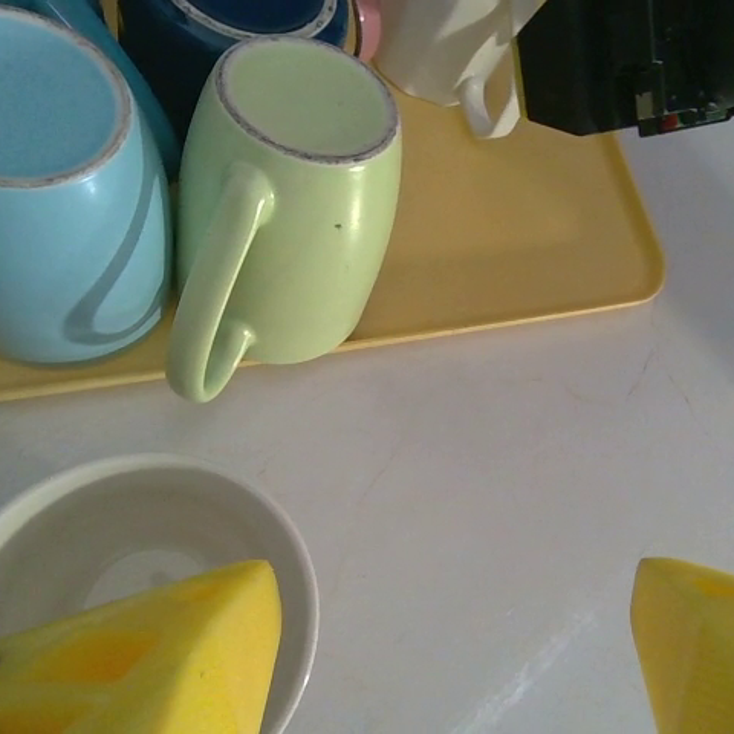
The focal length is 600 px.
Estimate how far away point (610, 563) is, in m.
0.308
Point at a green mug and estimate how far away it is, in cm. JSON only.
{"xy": [300, 199], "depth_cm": 18.2}
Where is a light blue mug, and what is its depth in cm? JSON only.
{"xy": [48, 184], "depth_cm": 15.1}
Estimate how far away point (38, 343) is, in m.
0.206
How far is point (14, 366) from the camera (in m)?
0.224
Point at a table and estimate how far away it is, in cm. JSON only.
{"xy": [568, 444], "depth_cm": 32.0}
